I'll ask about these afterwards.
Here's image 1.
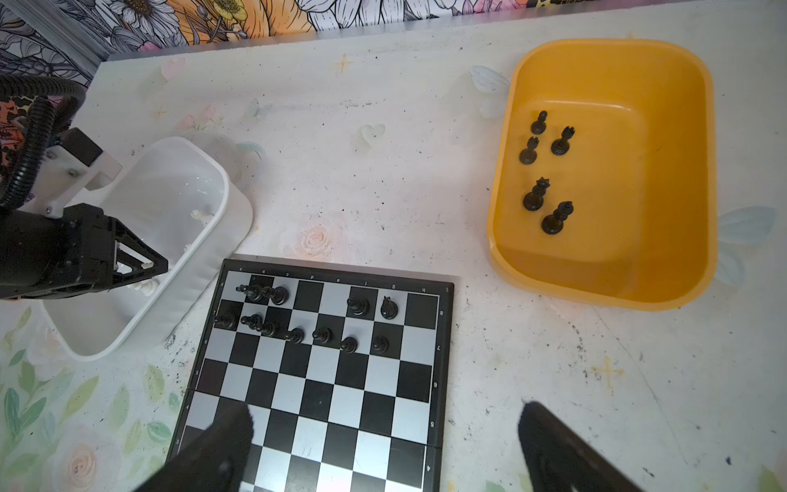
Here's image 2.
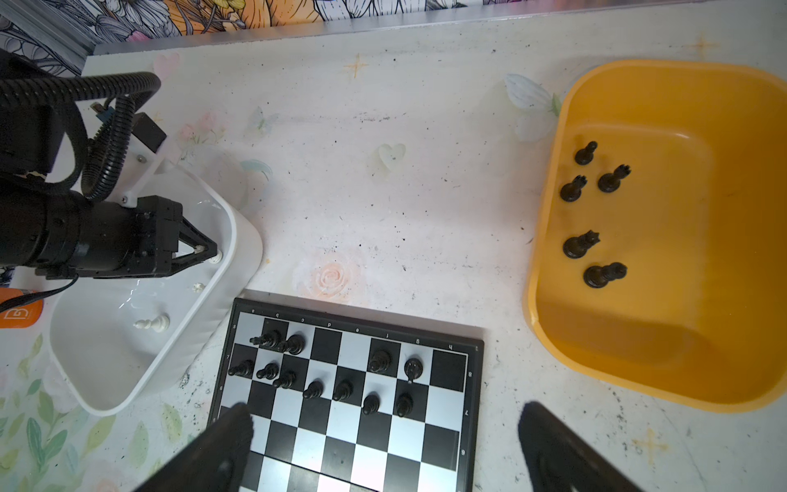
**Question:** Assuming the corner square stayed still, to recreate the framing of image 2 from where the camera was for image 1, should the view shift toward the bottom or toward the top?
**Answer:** toward the top

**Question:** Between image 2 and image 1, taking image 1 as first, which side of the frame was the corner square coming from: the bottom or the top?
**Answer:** the top

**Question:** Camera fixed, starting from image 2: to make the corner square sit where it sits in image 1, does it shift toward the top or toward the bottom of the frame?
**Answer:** toward the top

